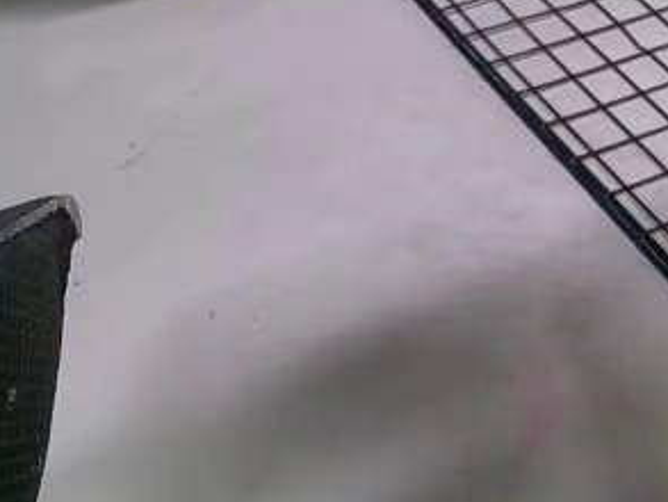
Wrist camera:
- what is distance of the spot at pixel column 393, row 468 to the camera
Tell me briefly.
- The distance from the camera to the spot at pixel column 393, row 468 is 16.0cm.
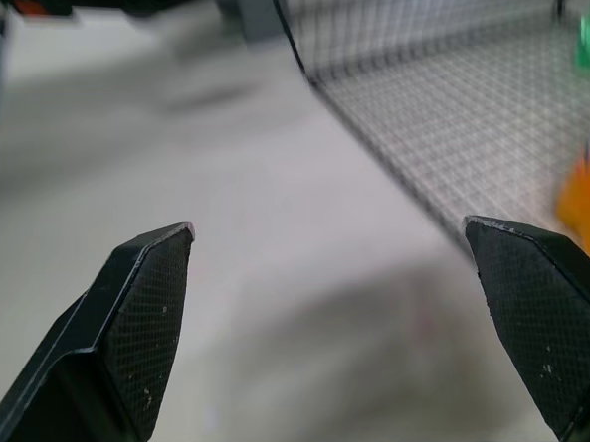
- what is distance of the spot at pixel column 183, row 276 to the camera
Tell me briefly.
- The distance from the camera to the spot at pixel column 183, row 276 is 9.4cm.
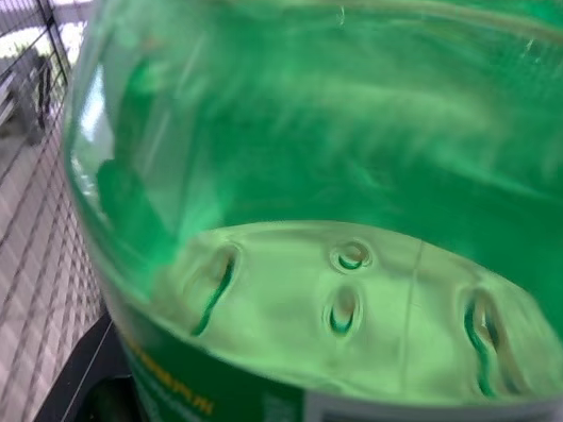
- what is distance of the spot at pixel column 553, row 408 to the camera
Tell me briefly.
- The distance from the camera to the spot at pixel column 553, row 408 is 9.1cm.
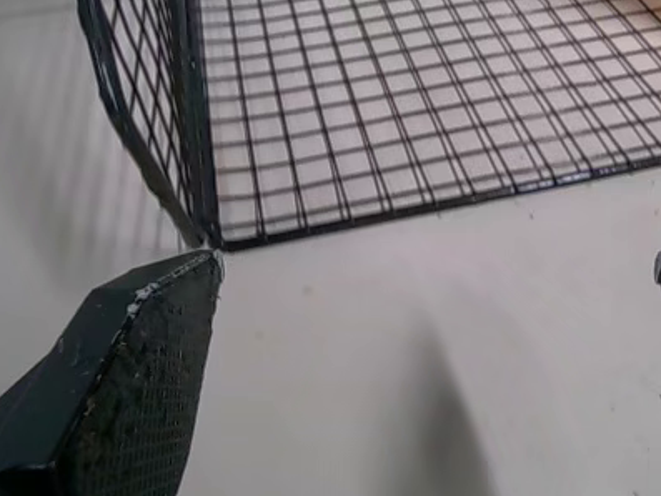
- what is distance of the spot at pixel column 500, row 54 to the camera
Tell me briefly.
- The distance from the camera to the spot at pixel column 500, row 54 is 23.9cm.
